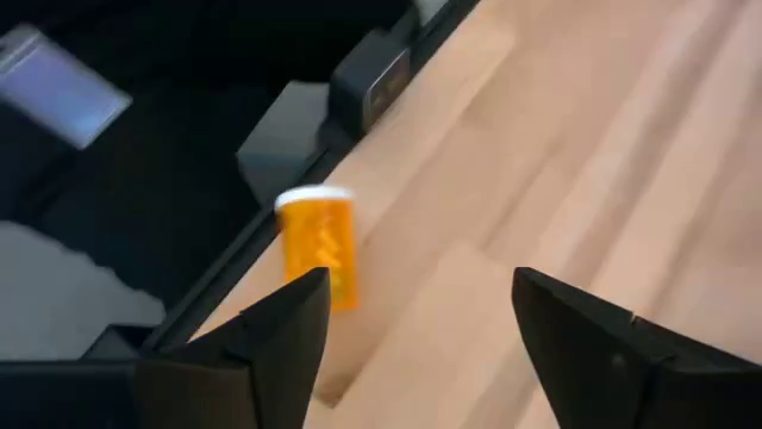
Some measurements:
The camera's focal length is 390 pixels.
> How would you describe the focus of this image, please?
Blurry, with soft edges.
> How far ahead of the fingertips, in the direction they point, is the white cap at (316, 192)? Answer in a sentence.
The forward distance from the fingertips along the gripper's pointing direction to the white cap at (316, 192) is 11.4 cm.
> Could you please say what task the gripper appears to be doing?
The gripper seems to be moving towards an orange bottle, perhaps to pick it up.
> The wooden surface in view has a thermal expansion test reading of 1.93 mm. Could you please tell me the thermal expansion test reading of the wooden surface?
The thermal expansion test reading of the wooden surface is 1.93 mm.
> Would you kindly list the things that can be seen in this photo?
In view are an orange bottle with a white lid, a wooden surface, dark gripper fingers, a black edge with a dark block on it, and some blurry grey and pale objects.
